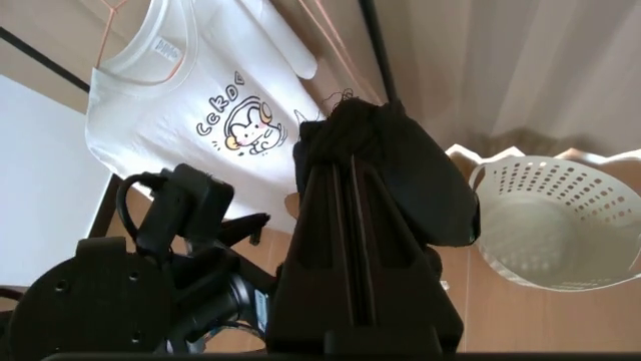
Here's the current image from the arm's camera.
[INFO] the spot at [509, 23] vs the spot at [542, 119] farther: spot at [542, 119]
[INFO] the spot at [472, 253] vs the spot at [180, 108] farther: spot at [472, 253]
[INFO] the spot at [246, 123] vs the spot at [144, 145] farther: spot at [246, 123]
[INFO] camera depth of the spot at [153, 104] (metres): 0.610
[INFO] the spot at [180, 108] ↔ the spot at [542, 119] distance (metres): 1.072
